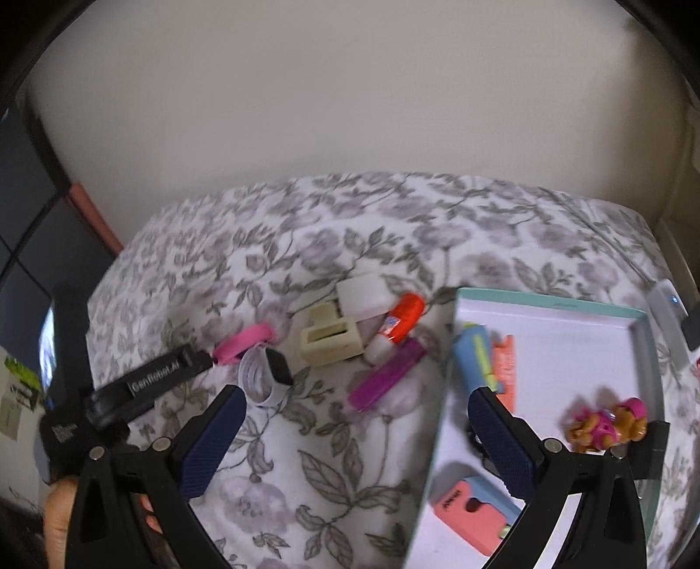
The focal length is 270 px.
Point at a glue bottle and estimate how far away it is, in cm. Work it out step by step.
Position in the image: (404, 314)
Opposite edges: (370, 363), (418, 295)
Size in the image = sqrt((418 - 370)^2 + (363 - 295)^2) = 83 px
Physical size ≈ 7.6 cm
Depth = focal length * physical size / size in the image = 270 * 7.6 / 83 = 24.7 cm
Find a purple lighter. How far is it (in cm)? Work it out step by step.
Position in the image: (411, 350)
Opposite edges: (354, 407), (419, 342)
Size in the image = sqrt((419 - 354)^2 + (407 - 342)^2) = 92 px
Physical size ≈ 7.8 cm
Depth = focal length * physical size / size in the image = 270 * 7.8 / 92 = 22.9 cm
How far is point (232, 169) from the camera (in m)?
0.523
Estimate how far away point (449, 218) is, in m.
0.324
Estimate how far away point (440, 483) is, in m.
0.165
